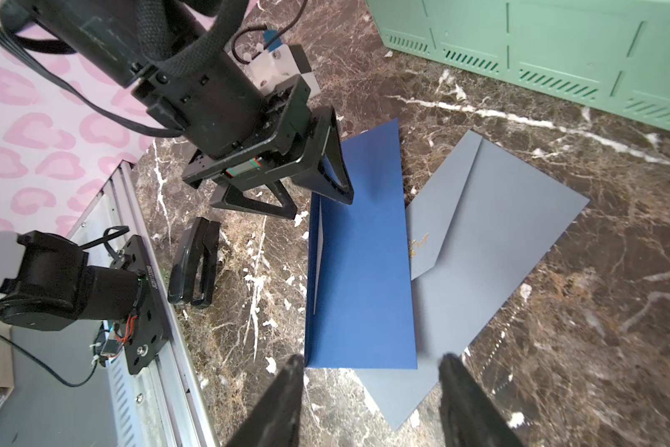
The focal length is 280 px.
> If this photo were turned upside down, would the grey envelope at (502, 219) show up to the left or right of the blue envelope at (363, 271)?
Left.
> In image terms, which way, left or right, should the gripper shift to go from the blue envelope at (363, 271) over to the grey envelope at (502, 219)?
Right.
